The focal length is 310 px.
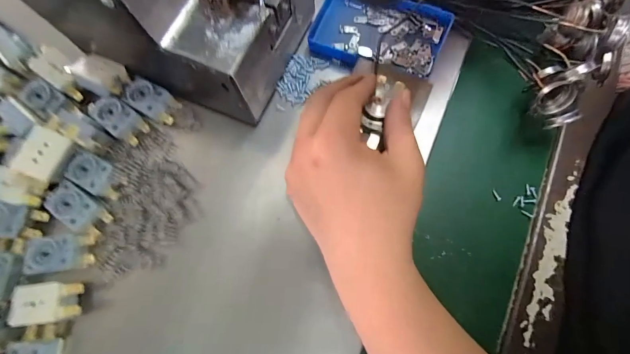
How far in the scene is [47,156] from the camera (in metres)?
0.24

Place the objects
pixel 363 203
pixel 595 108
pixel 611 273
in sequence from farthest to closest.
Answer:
pixel 611 273 → pixel 595 108 → pixel 363 203

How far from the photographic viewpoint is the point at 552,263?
0.25m

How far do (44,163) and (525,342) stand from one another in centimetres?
39.4

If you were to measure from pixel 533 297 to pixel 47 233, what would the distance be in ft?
1.32

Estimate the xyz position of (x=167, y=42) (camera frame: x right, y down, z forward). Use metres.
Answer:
(-0.097, -0.089, 0.204)

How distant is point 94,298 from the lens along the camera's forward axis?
0.828 ft

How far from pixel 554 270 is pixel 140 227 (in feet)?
1.10

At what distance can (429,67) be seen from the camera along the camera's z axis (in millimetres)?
271

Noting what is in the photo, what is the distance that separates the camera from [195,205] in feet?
0.84

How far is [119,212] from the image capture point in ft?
0.83

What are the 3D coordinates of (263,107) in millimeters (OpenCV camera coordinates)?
(-44, -59, 263)

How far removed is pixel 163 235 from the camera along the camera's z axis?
0.24 m

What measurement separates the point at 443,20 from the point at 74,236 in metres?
0.36

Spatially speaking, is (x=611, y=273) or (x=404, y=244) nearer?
(x=404, y=244)

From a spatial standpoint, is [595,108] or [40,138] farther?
[595,108]

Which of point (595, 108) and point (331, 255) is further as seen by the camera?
point (595, 108)

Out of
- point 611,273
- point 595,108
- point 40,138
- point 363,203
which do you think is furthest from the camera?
point 611,273

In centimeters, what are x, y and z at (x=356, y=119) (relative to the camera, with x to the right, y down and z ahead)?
(2.6, -3.6, 19.2)

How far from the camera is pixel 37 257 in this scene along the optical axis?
0.23 metres

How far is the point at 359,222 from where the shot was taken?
0.20 m

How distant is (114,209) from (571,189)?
38.6 centimetres

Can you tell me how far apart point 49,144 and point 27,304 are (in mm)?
118
